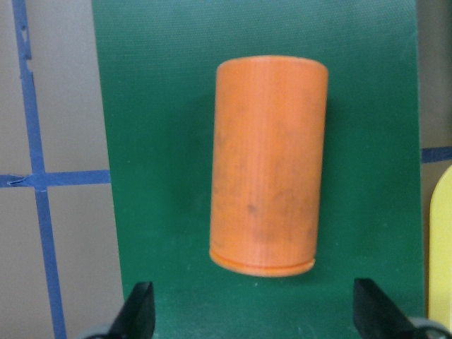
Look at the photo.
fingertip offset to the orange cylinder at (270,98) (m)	right 0.004 / up 0.088 / back 0.030
